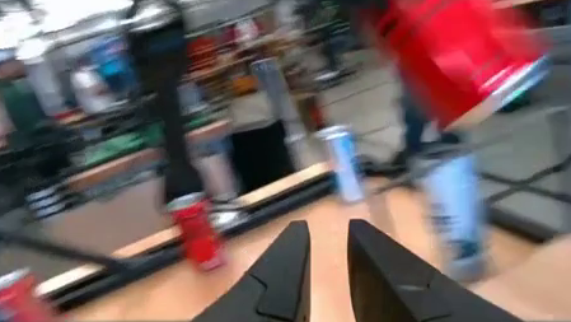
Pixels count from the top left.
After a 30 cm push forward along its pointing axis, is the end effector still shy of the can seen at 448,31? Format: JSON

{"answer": false}

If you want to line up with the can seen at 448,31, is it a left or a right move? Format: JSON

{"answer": "right"}

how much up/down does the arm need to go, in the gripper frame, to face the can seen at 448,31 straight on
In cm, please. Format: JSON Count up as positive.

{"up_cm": 5.1}

